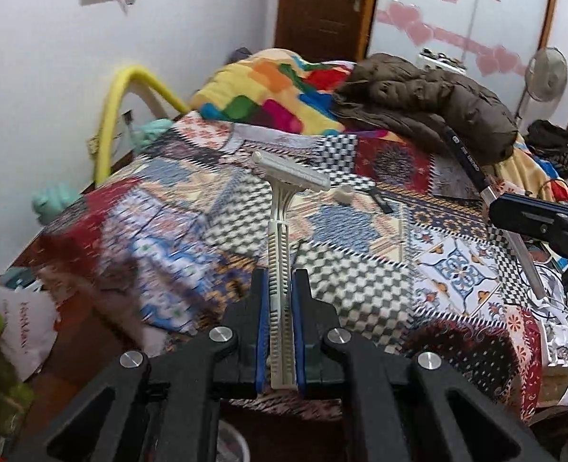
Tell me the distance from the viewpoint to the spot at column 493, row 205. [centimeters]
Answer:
13.8 cm or so.
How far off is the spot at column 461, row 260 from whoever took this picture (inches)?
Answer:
It's roughly 18.9 in from the lens.
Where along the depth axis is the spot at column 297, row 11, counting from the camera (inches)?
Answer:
The camera is 89.9 in from the spot at column 297, row 11.
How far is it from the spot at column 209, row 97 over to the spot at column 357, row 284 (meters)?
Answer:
I get 0.708 m.
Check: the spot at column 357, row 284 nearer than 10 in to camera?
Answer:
no
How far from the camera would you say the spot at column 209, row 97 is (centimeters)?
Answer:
I'd say 81.3 cm.
